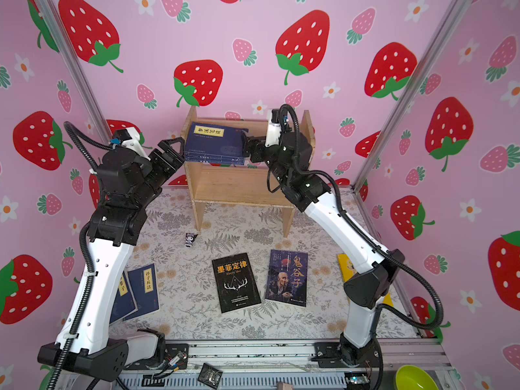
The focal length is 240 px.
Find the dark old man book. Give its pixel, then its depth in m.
(287, 280), 0.903 m
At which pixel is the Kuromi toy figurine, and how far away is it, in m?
(189, 238), 1.010 m
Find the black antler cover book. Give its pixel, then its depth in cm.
(236, 287), 88.6 cm
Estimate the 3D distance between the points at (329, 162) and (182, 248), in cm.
81.0
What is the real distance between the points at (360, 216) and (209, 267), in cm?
75.1
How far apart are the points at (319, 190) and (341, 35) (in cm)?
59.6
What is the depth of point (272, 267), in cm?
94.1
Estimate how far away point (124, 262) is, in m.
0.431
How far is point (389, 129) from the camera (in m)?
0.999
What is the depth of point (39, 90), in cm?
76.8
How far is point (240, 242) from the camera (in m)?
1.032
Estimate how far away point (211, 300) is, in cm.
87.3
